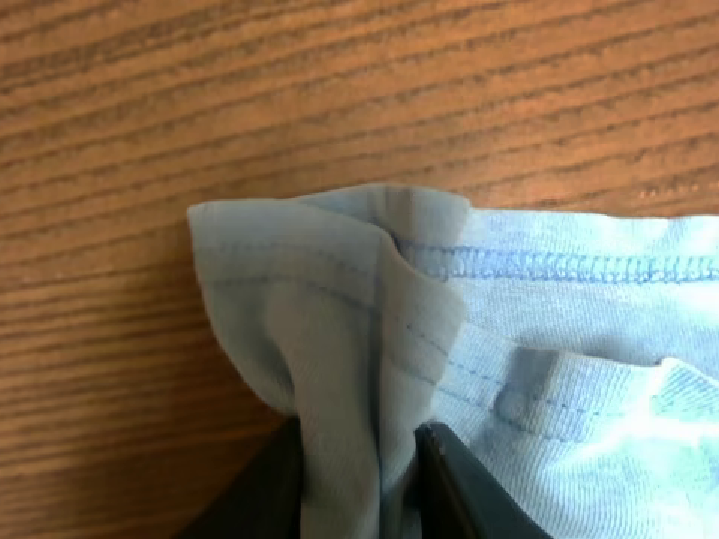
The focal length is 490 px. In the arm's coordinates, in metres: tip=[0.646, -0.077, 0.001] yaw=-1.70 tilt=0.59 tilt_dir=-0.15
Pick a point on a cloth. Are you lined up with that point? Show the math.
Cloth: pixel (598, 337)
Going straight down, the gripper lands at: (364, 442)
Error right in the image ≈ 0.048 m
Error up in the image ≈ 0.021 m
Image right, in the arm's axes = (cos(yaw), sin(yaw)) = (cos(-1.70), sin(-1.70)) = (-0.129, -0.992)
Image up, in the arm's axes = (-sin(yaw), cos(yaw)) = (0.992, -0.129)
Move = error right * image right + error up * image up = 0.048 * (-0.129, -0.992) + 0.021 * (0.992, -0.129) = (0.015, -0.050) m
New position = tip + move = (0.646, -0.077) + (0.015, -0.050) = (0.661, -0.127) m
Length of the move = sqrt(0.015^2 + (-0.050)^2) = 0.052 m
Lined up (within 0.02 m)? 0.052 >= 0.02, so no
